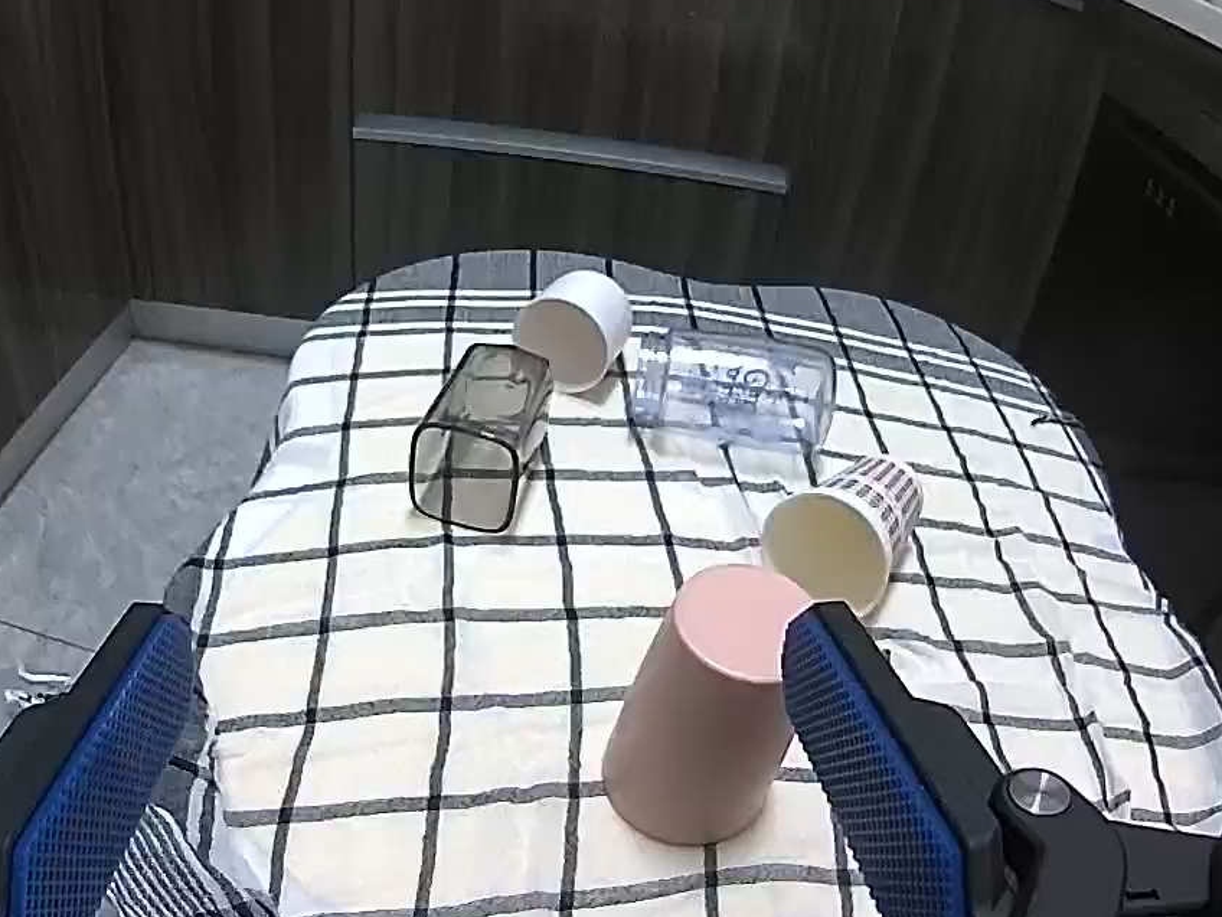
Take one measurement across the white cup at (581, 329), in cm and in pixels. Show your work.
Real span: about 6.5 cm
Endpoints: (543, 290), (615, 364)
Span in the image = sqrt((615 - 543)^2 + (364 - 290)^2) = 103 px
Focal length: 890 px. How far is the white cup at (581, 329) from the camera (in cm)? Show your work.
Depth = focal length * real span / span in the image = 890 * 6.5 / 103 = 56.2 cm
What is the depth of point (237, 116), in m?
1.19
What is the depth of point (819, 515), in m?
0.42
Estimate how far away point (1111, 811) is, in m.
0.32
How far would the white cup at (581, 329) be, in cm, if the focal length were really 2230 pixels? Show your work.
Depth = focal length * real span / span in the image = 2230 * 6.5 / 103 = 140.7 cm
